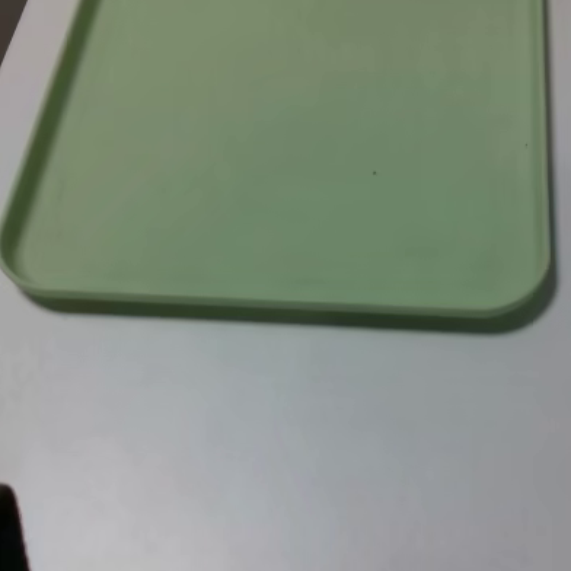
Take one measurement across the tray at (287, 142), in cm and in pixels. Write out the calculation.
Physical size ≈ 26.4 cm
Edge pixels: (29, 149), (546, 149)
Size in the image = 546 - 29 = 517 px
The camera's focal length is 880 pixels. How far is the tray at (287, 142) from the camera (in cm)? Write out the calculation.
Depth = focal length · physical size / size in the image = 880 · 26.4 / 517 = 44.9 cm
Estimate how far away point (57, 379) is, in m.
0.400
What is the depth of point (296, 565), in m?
0.350
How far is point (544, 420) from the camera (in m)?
0.377
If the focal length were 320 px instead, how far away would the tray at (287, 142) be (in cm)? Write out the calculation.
Depth = focal length · physical size / size in the image = 320 · 26.4 / 517 = 16.3 cm
